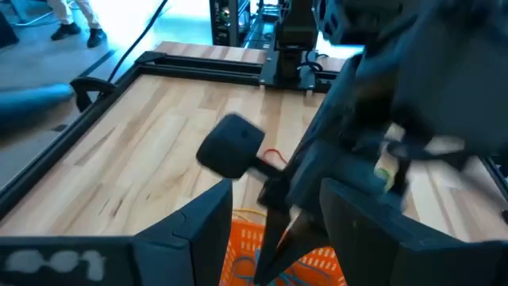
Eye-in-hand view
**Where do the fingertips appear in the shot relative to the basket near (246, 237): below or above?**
above

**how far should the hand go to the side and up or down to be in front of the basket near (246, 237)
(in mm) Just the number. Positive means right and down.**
[-22, +155]

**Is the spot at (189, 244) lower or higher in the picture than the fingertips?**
lower

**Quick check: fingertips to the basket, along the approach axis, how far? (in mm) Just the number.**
158

